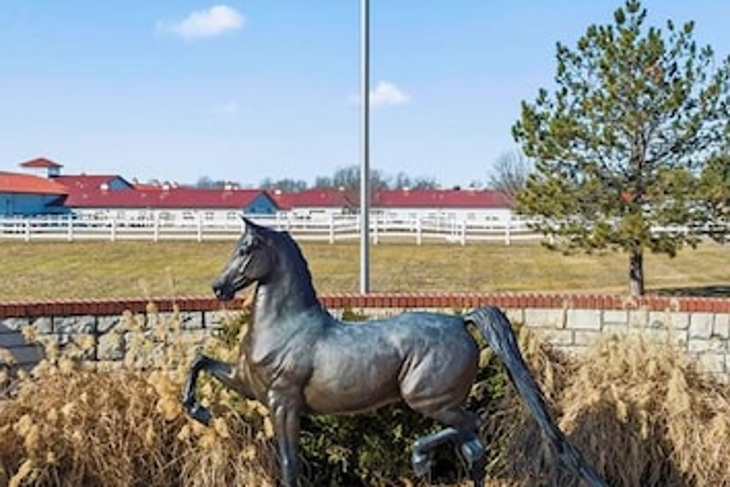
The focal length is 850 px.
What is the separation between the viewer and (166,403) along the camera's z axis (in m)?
6.04

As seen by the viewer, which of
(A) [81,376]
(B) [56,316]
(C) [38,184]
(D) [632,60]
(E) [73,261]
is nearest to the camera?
(A) [81,376]

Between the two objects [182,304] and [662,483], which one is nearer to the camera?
[662,483]

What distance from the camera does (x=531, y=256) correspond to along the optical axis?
2612 centimetres

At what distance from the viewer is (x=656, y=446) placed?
665 centimetres

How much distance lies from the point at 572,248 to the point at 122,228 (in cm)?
2008

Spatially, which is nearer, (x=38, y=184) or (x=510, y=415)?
(x=510, y=415)

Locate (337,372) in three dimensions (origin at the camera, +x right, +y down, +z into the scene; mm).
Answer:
(-177, 815, 5380)

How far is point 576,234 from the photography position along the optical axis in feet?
52.1

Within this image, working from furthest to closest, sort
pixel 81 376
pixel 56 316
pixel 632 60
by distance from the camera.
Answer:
pixel 632 60 > pixel 56 316 > pixel 81 376

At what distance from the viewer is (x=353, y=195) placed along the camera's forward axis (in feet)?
180

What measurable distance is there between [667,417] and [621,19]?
10314 mm

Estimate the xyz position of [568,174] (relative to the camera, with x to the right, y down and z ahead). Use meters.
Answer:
(3.84, -1.31, 15.99)

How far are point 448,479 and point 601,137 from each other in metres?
10.1

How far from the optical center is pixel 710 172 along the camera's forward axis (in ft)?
49.7

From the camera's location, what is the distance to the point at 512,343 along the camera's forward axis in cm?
560

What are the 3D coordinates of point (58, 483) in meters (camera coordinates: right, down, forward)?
(-2.13, 1.67, 5.91)

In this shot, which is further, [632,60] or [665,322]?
[632,60]

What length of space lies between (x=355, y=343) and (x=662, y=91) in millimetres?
11923

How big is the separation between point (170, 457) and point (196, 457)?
25 cm

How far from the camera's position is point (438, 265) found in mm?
23501

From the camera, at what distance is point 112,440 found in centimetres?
610

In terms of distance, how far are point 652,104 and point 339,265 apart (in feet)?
33.6
